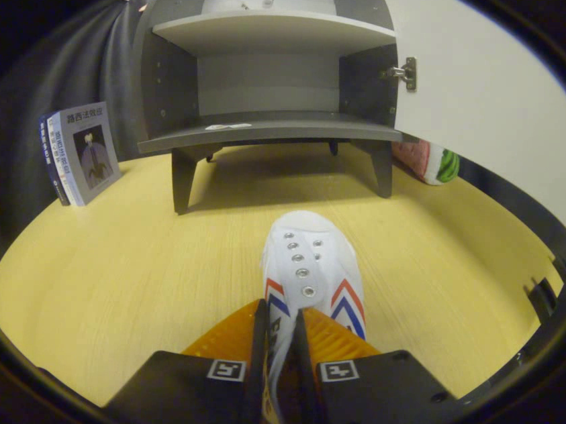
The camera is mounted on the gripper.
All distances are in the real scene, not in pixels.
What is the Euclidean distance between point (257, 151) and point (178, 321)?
~47.3 centimeters.

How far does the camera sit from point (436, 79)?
~15.5 centimeters.

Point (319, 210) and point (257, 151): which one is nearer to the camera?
Point (319, 210).

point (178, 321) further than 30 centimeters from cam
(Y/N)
N.

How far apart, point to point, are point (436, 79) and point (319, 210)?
~25.5 centimeters.

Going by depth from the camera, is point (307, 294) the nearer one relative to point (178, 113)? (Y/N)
Y.

